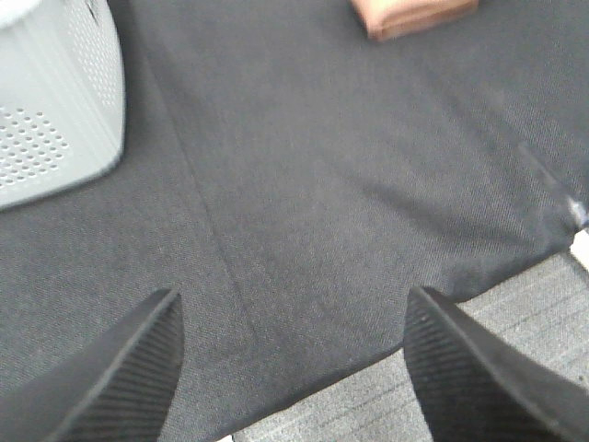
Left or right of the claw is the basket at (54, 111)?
The side of the gripper that the basket at (54, 111) is on is the left.

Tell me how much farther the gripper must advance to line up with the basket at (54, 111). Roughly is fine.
The approach-axis offset between the TCP and the basket at (54, 111) is 24 centimetres.

